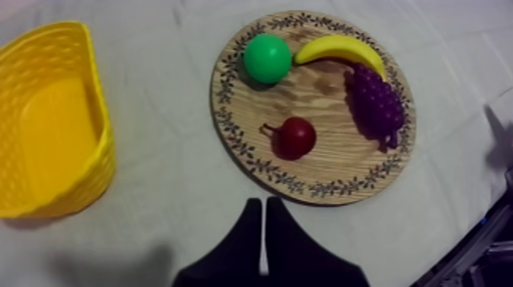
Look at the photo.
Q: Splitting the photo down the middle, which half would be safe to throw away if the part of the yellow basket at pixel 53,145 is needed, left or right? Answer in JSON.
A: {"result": "right"}
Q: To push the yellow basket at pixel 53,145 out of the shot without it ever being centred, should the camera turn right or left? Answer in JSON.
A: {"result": "right"}
